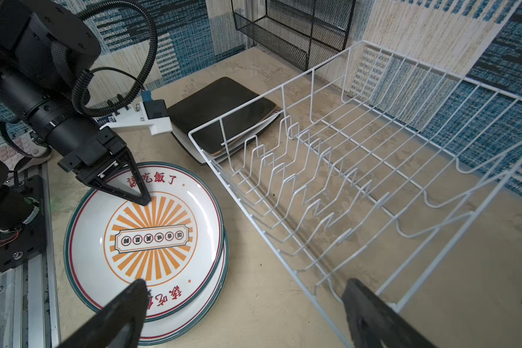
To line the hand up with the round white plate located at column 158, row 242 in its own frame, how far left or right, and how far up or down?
The sideways and vertical offset from the gripper's axis to the round white plate located at column 158, row 242 is 129 mm to the left and 130 mm down.
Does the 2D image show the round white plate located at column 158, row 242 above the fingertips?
Yes.
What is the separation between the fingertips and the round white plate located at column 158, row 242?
The gap between the jaw tips and the round white plate located at column 158, row 242 is about 251 mm.
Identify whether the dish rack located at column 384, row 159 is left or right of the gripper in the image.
With the gripper as reference, the dish rack located at column 384, row 159 sits to the right.
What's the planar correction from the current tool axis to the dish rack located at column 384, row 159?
In the end effector's frame, pointing the fingers straight at the dish rack located at column 384, row 159 calls for a shift of 282 mm to the right and 65 mm down.
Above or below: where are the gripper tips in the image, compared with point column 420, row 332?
In the image, the gripper tips are above point column 420, row 332.
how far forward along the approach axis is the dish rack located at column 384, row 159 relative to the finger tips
The forward distance from the fingertips along the gripper's pointing direction to the dish rack located at column 384, row 159 is 314 mm.
